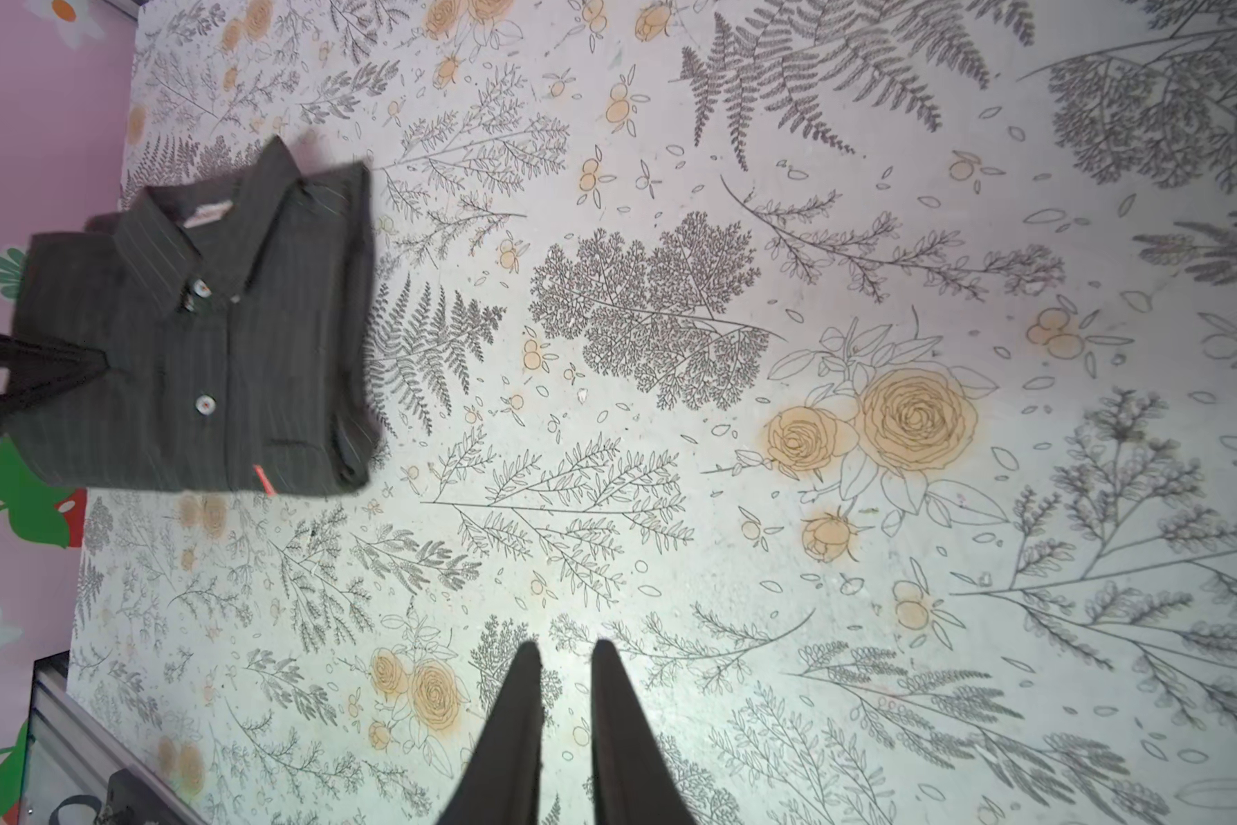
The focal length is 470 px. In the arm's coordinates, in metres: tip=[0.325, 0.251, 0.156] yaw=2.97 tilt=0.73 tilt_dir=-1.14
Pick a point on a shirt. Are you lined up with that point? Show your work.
Shirt: pixel (224, 309)
Going straight down, the gripper lands at: (697, 550)
Error right in the picture ≈ -0.329 m
Error up in the picture ≈ 0.146 m
Picture right, in the arm's axes = (cos(yaw), sin(yaw)) = (cos(2.97), sin(2.97)) = (-0.985, 0.171)
Picture up, in the arm's axes = (-sin(yaw), cos(yaw)) = (-0.171, -0.985)
Move = error right * picture right + error up * picture up = -0.329 * (-0.985, 0.171) + 0.146 * (-0.171, -0.985) = (0.299, -0.200) m
New position = tip + move = (0.325, 0.251) + (0.299, -0.200) = (0.624, 0.051) m
Length of the move = sqrt(0.299^2 + (-0.200)^2) = 0.360 m
Lined up (within 0.02 m)? 0.360 >= 0.02, so no
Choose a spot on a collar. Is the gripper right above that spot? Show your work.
Collar: pixel (165, 264)
Going straight down, the gripper lands at: (697, 550)
Error right in the picture ≈ -0.374 m
Error up in the picture ≈ 0.180 m
Picture right, in the arm's axes = (cos(yaw), sin(yaw)) = (cos(2.97), sin(2.97)) = (-0.985, 0.171)
Picture up, in the arm's axes = (-sin(yaw), cos(yaw)) = (-0.171, -0.985)
Move = error right * picture right + error up * picture up = -0.374 * (-0.985, 0.171) + 0.180 * (-0.171, -0.985) = (0.338, -0.241) m
New position = tip + move = (0.325, 0.251) + (0.338, -0.241) = (0.663, 0.010) m
Length of the move = sqrt(0.338^2 + (-0.241)^2) = 0.415 m
Lined up (within 0.02 m)? 0.415 >= 0.02, so no
